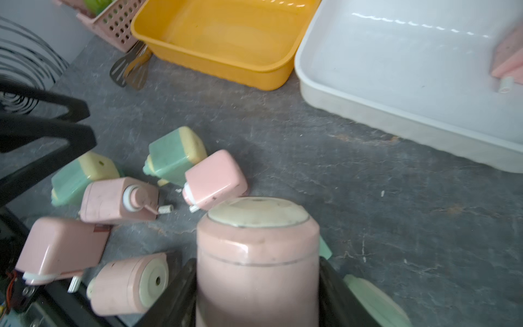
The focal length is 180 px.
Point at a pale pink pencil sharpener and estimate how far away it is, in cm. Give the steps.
Position in the image: (216, 182)
Opposite edges: (183, 196), (240, 168)
Size in pixels = √((240 − 183)² + (196 − 168)²) = 64 px
Actual size ≈ 8.1 cm
Depth = focal length × actual size / size in pixels = 180 × 8.1 / 64 = 22.8 cm
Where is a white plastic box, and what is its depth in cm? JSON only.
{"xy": [393, 64], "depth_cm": 31.9}
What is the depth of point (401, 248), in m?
0.24
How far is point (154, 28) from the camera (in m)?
0.42
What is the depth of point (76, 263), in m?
0.27
